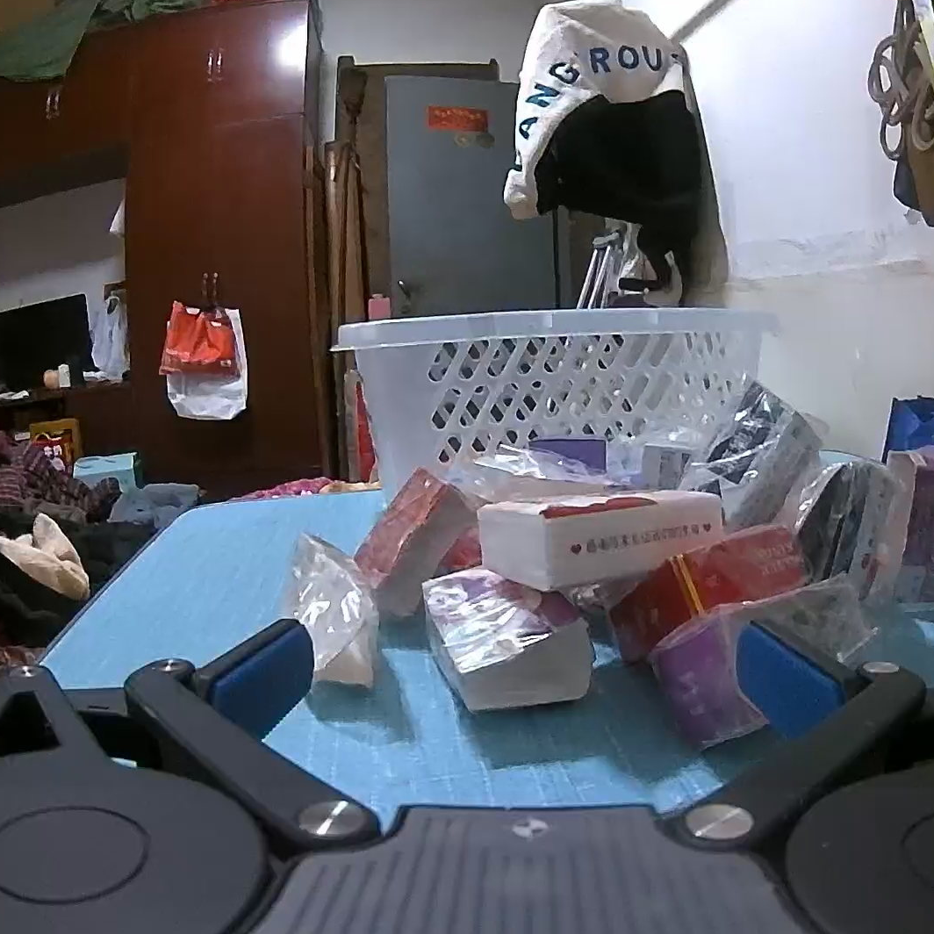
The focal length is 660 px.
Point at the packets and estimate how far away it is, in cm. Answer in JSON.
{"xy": [594, 547], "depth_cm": 19.6}
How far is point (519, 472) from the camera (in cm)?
28.5
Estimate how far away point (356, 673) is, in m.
0.216
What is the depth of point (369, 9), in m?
2.596
